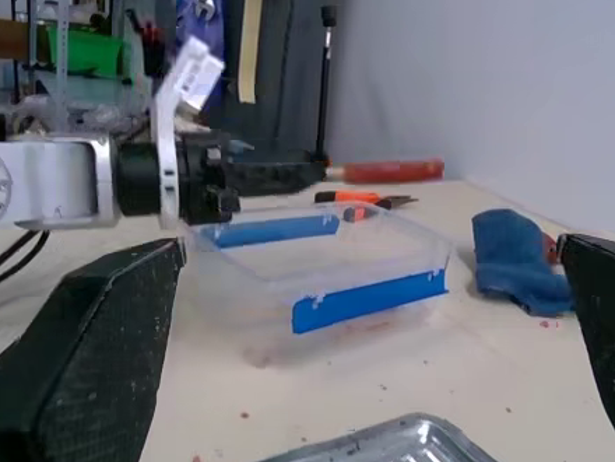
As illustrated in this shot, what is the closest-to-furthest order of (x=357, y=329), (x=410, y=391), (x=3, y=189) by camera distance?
(x=3, y=189), (x=410, y=391), (x=357, y=329)

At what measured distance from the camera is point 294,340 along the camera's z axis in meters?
0.429

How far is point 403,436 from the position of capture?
0.325 meters

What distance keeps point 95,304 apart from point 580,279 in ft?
0.246

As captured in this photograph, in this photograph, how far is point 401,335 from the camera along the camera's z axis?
18.07 inches

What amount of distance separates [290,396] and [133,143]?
192mm

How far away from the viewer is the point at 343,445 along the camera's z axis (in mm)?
309

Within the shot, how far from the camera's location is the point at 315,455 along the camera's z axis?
29.8cm

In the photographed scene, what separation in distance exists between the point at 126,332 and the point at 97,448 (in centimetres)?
1.5

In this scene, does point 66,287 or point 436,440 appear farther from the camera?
point 436,440

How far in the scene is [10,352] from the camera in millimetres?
66

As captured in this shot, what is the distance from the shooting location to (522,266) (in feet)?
1.793

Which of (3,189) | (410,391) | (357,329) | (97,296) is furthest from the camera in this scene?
(357,329)

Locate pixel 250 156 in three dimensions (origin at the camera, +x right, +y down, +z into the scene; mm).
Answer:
(-38, -51, 382)

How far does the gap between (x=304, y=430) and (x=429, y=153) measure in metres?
0.795

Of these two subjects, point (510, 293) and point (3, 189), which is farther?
point (510, 293)

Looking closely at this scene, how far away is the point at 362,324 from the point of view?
46.9cm

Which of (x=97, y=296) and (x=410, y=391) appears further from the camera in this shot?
(x=410, y=391)

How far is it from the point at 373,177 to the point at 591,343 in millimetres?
850

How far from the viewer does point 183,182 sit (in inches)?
14.15

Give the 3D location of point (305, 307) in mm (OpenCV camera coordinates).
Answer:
(-1, 50, 366)

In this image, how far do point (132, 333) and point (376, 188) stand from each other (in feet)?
2.794

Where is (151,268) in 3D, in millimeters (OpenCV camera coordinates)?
(-24, 6, 89)
